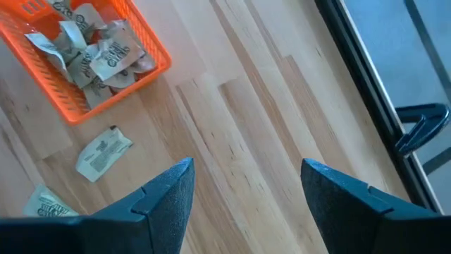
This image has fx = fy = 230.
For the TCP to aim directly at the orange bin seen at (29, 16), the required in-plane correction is 22.7cm left and 8.2cm up.
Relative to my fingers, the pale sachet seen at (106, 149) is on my left.
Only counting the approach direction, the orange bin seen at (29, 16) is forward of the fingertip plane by 17.5cm.
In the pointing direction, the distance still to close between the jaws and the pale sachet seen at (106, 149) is 13.9cm.
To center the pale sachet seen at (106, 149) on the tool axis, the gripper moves 15.2cm left and 5.9cm down.
